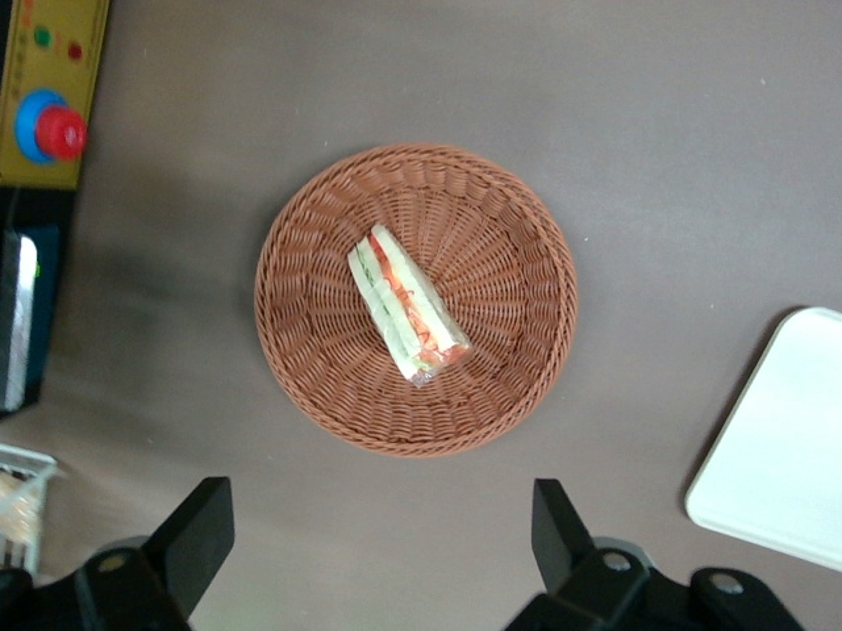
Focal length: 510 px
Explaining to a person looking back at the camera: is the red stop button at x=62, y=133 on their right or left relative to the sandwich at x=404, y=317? Right.
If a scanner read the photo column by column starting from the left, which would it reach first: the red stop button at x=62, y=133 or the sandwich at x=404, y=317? The red stop button.
